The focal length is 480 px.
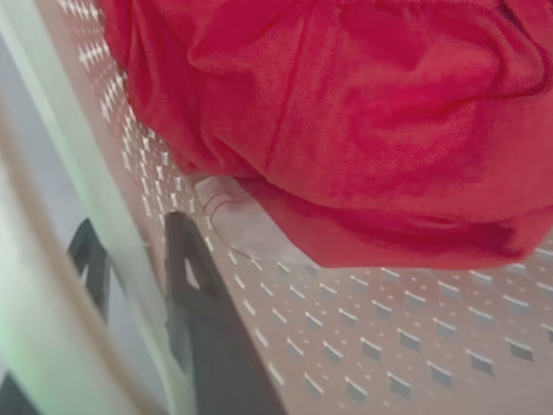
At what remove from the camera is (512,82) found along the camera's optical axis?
0.610ft

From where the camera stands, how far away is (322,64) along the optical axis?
0.169 m

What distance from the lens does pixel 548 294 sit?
0.206 meters

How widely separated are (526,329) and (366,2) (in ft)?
0.422

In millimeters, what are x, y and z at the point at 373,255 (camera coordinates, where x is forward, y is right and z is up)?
(197, 35, -18)

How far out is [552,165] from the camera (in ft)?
0.616

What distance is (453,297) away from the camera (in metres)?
0.206

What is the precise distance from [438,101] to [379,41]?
0.029 metres

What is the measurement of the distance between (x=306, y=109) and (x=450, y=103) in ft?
0.167

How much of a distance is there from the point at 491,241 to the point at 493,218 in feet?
0.038

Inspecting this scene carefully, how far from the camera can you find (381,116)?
17.6 centimetres

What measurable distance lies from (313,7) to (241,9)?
0.024m

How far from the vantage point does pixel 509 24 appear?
18.4cm

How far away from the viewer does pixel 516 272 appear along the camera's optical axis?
0.701ft

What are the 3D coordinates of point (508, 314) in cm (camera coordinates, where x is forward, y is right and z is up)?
(20.1, 8.3, -3.9)

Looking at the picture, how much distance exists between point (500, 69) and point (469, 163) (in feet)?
0.111

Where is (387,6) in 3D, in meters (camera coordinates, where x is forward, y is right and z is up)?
(0.175, 0.037, 0.069)

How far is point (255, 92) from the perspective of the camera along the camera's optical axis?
0.168 m
